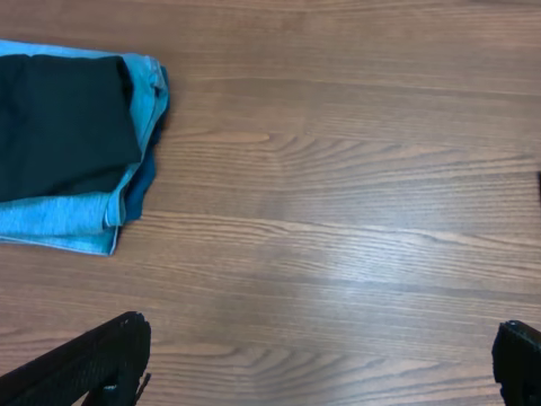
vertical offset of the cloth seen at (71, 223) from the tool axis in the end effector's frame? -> Go 13.4 centimeters down.
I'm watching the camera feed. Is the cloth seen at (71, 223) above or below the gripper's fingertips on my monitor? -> In the image, the cloth seen at (71, 223) is above the gripper's fingertips.
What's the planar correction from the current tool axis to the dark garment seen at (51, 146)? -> It's 30.0 centimeters left and 4.6 centimeters down.
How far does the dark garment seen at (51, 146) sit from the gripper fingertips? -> Distance is 43.5 centimeters.
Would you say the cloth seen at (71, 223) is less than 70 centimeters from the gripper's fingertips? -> Yes
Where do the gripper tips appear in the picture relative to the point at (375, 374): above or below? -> The gripper tips appear above the point at (375, 374) in the picture.
